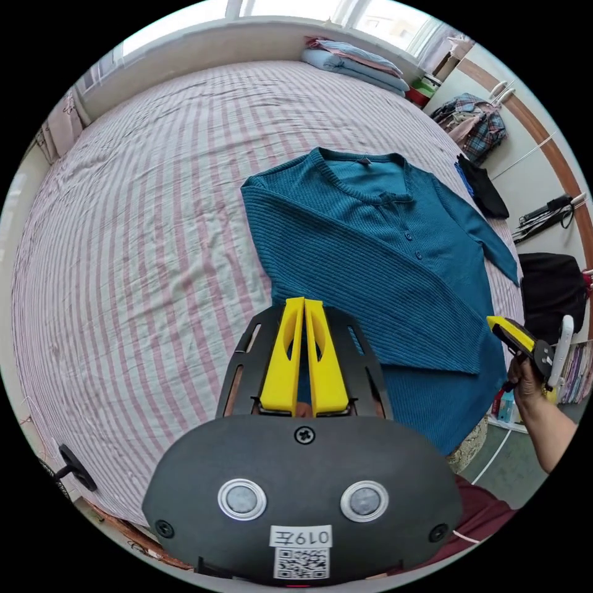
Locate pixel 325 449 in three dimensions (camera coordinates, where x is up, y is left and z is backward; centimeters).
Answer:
(-4.7, -0.8, -4.2)

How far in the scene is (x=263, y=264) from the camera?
0.709ft

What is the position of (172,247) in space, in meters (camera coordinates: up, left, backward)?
(0.078, 0.190, -0.210)

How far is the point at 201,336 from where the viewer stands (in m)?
0.202

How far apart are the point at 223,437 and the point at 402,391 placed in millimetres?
272

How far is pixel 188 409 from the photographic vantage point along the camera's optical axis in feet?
0.587

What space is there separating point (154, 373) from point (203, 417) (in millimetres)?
92

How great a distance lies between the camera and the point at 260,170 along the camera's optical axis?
0.833ft

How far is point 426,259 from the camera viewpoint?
0.263 meters

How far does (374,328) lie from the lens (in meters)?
0.224

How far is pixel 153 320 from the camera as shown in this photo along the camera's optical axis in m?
0.191

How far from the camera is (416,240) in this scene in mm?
267

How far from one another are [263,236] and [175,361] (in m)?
0.206

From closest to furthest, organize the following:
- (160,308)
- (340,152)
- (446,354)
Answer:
1. (160,308)
2. (446,354)
3. (340,152)

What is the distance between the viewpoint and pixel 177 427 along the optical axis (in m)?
0.170

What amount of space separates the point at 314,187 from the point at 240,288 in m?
0.200

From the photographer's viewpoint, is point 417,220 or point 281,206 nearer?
point 281,206

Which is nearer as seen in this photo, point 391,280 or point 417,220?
point 391,280

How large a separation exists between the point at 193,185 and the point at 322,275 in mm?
274

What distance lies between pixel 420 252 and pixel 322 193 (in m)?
0.203

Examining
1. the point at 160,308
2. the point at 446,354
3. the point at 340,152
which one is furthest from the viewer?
the point at 340,152

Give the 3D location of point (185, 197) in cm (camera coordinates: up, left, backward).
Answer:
(17.2, 19.3, -22.4)

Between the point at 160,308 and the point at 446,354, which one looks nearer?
the point at 160,308
